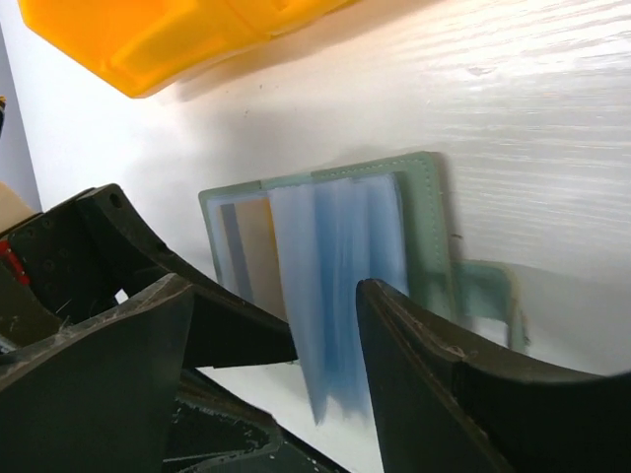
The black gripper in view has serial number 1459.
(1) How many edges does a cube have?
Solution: Twelve edges
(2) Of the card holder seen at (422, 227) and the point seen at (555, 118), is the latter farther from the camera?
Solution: no
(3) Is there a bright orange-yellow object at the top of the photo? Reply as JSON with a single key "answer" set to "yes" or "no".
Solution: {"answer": "yes"}
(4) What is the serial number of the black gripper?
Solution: The black gripper's serial number is 1459.
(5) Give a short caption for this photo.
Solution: Gripper reaching for a green card wallet
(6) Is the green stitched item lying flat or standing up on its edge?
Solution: It is lying flat on the pale surface.
